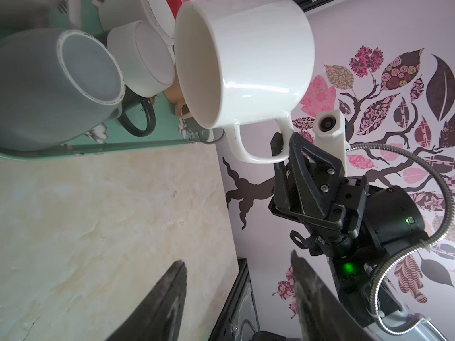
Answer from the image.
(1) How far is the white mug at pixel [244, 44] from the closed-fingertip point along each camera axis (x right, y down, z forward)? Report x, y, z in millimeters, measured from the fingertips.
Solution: (5, -123, 31)
